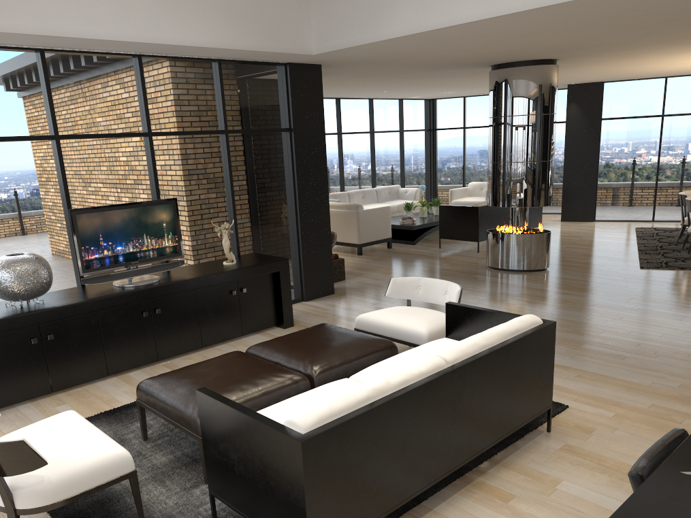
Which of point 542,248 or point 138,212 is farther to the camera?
point 542,248

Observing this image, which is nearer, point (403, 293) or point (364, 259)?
point (403, 293)

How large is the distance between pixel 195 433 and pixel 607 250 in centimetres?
812

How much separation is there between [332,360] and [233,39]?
3.32m

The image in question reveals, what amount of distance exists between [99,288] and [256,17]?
2.91 metres

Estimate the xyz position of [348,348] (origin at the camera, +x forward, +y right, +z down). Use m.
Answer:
(4.19, 0.02, 0.63)

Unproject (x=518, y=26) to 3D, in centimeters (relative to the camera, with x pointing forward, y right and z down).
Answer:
(532, 147, -197)

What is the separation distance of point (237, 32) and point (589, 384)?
434cm

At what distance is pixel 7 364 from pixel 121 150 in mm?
2229

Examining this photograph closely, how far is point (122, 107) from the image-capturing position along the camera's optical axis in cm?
573

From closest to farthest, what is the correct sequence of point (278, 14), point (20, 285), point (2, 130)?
point (20, 285) → point (2, 130) → point (278, 14)

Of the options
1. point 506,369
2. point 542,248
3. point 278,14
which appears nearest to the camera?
point 506,369

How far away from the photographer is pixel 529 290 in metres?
7.35

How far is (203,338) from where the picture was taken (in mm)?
5724

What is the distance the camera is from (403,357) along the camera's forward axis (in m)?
3.84

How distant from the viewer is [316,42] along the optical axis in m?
6.32

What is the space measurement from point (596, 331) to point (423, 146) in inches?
384

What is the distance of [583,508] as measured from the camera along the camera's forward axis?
2980 mm

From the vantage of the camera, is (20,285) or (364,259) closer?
(20,285)

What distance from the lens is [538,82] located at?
789 centimetres

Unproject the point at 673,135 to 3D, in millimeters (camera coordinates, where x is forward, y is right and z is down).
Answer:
(11856, 6321, -2357)

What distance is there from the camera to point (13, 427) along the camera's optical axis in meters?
4.27

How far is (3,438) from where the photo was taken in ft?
10.3
